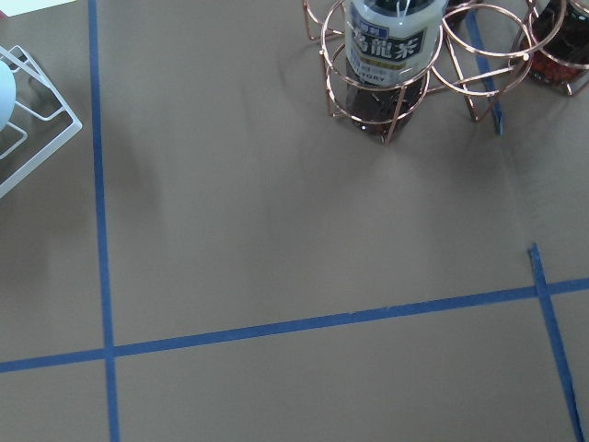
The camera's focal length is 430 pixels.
1. Report the depth value at pixel column 434, row 251. Tell me briefly.
It's roughly 0.388 m from the lens.
2. Please report the distance between the lens and pixel column 509, row 416. Tell me briefly.
Depth: 0.355 m.
3. Need depth of pixel column 133, row 322 from the camera. Tell me briefly.
Estimated at 0.413 m.
4. Camera-to-pixel column 386, row 273 range? Tell me briefly.
I'd estimate 0.390 m.
5. Tell me the distance from the viewpoint to pixel column 33, row 406. Tell me briefly.
Approximately 0.410 m.
6. Please determine how far apart pixel column 509, row 416 and pixel column 133, row 322 are. Tell me briefly.
Roughly 0.345 m in a straight line.
7. is the camera less than 0.29 m away from pixel column 314, row 238
nope
8. Has pixel column 563, row 302 got more than 0.18 m of space between it and the camera?
yep
